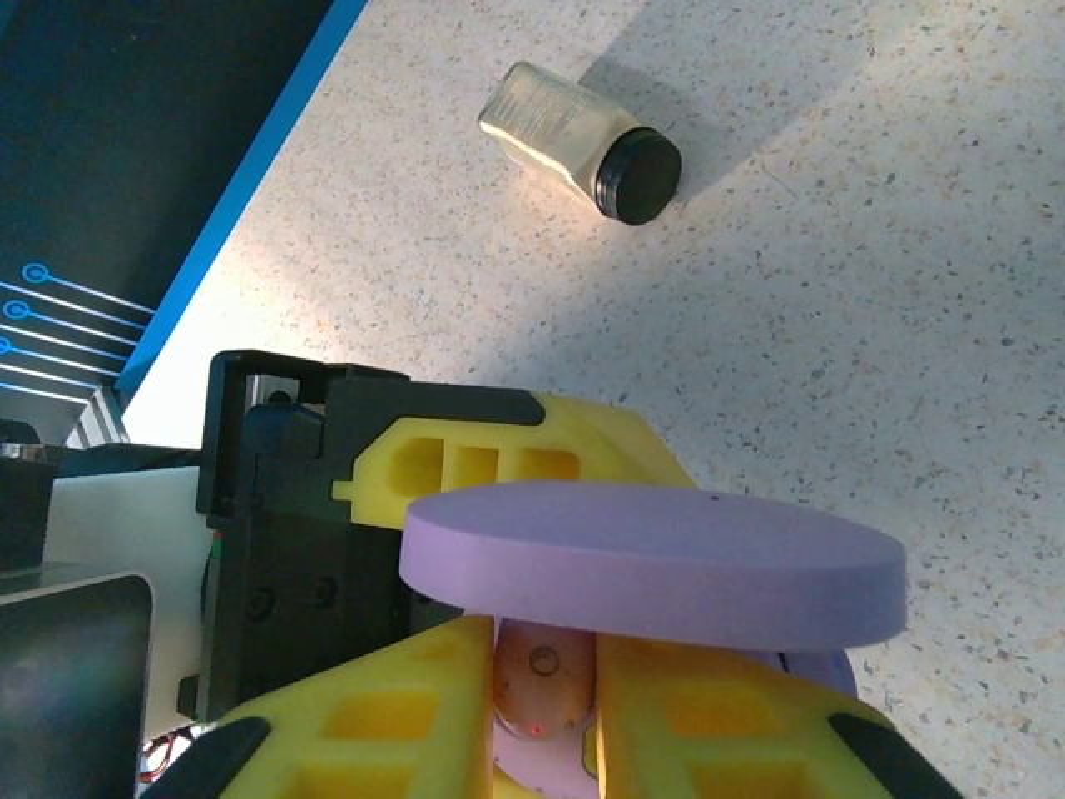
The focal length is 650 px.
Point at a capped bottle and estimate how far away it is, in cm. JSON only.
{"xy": [574, 140], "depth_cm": 29.9}
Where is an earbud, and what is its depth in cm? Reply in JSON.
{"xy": [541, 686], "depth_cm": 8.6}
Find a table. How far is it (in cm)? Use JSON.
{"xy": [866, 300], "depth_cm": 25.6}
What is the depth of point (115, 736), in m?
0.10
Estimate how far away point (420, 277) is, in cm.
40.1
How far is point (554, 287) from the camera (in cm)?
34.2
